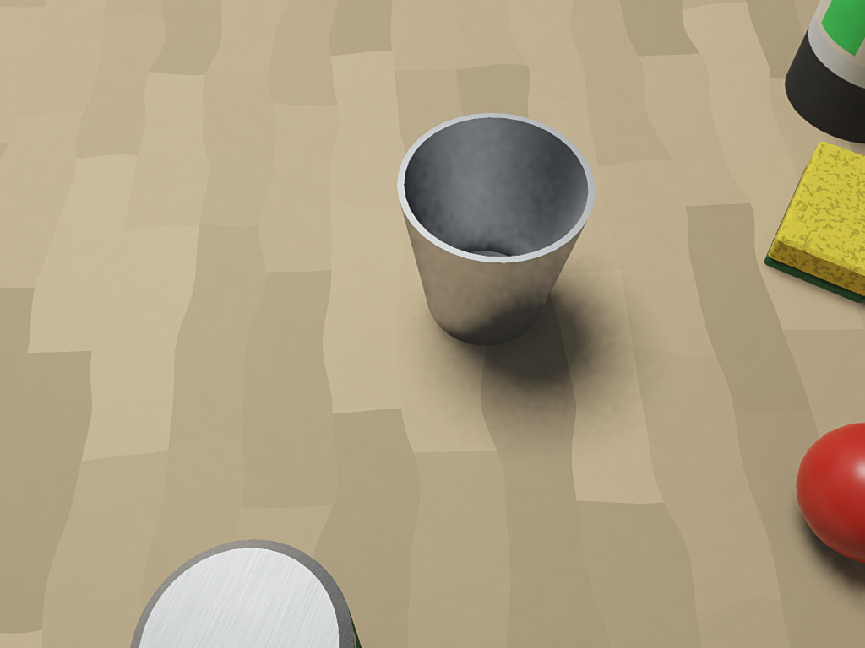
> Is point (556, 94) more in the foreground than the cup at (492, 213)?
No
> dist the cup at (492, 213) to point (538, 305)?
About 6.2 cm
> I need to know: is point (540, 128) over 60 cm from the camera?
No
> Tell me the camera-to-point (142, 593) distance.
About 37.0 cm
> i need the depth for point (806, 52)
About 51.3 cm
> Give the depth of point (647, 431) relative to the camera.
About 41.3 cm
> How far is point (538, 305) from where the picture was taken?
About 41.4 cm
